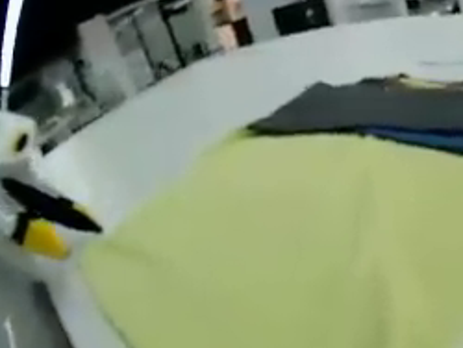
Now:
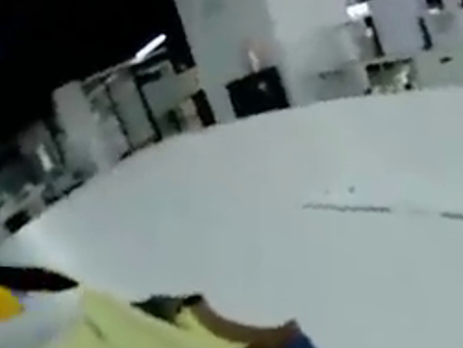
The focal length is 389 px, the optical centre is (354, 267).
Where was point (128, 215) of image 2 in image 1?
[237, 83]
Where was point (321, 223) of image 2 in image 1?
[445, 67]
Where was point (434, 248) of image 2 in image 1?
out of view
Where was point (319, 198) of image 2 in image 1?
[435, 58]
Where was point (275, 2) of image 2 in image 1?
out of view
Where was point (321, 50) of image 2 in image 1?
out of view
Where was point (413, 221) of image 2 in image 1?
out of view
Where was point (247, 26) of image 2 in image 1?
out of view
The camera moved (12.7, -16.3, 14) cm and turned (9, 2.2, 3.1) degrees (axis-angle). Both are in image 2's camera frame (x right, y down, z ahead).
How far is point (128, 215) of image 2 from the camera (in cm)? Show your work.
In image 1: (237, 83)
Lens distortion: too large to triangulate
Depth ~ 63.8 cm
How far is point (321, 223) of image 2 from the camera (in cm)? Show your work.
In image 1: (445, 67)
Lens distortion: too large to triangulate
Depth ~ 38.4 cm
